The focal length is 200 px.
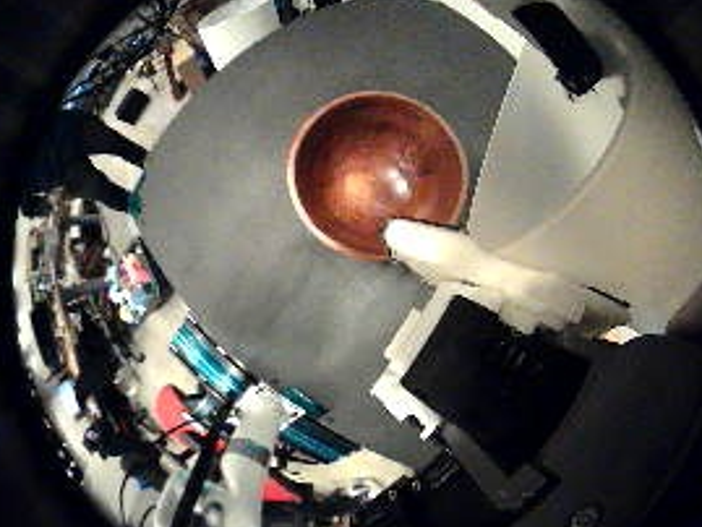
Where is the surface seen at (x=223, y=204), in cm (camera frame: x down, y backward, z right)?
(-9.6, -29.0, -20.6)

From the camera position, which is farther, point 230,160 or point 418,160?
point 230,160

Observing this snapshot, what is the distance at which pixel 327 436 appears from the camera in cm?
49.2

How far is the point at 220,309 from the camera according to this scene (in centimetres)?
30.2

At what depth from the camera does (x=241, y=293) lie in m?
0.30

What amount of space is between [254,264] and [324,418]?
0.31 metres

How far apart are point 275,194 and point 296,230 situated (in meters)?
0.07

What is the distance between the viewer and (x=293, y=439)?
0.49m

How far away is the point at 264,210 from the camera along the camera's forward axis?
28.9cm

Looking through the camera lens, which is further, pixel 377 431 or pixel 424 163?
pixel 377 431

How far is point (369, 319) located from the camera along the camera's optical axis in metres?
0.30

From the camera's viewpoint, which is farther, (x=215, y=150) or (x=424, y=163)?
(x=215, y=150)

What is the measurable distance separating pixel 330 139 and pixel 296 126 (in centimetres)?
11.1

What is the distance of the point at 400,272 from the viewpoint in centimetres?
29.0

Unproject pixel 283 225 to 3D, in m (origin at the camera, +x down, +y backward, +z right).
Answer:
(-0.056, -0.290, -0.100)

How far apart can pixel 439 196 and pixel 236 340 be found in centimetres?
37.7

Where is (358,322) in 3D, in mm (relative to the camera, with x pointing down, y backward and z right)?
(90, -299, 11)

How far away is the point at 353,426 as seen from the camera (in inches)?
12.50

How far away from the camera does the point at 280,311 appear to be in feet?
0.98

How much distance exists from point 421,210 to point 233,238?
27.8 centimetres

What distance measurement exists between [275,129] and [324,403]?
472 mm
